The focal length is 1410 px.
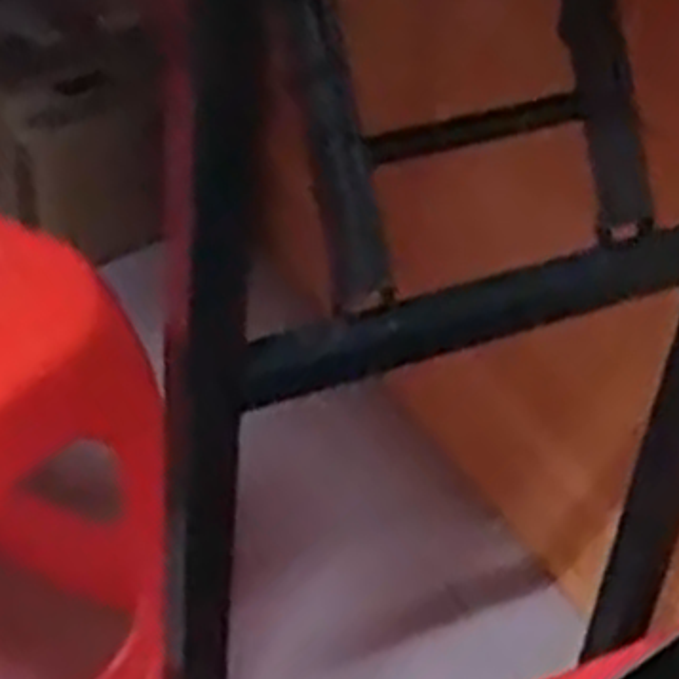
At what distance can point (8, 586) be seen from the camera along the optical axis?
1191 millimetres

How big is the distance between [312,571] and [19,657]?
272 mm

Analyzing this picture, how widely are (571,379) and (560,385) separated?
0.033 feet

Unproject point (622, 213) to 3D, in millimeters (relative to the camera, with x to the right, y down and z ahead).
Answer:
(158, -70, 799)

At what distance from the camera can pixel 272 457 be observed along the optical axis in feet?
3.814

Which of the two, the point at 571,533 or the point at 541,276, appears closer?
the point at 541,276

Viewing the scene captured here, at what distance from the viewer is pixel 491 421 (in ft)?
3.868

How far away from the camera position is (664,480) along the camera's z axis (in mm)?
946

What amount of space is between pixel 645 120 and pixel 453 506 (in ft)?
1.718

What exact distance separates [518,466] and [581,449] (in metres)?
0.056

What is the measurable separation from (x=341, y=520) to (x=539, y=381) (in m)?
0.211

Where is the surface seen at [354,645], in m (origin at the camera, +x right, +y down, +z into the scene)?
(0.014, 0.276, 1.261)

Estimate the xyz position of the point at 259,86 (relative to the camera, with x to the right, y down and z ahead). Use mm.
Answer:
(-38, -120, 672)

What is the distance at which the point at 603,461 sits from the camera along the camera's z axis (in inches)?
46.67

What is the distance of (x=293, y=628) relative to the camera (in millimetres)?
1245

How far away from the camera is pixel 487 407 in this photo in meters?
1.170

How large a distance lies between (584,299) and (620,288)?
1.49 inches

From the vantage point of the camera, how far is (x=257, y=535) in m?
1.200

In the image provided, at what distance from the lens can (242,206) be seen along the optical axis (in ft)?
2.343

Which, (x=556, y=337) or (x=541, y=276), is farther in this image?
(x=556, y=337)
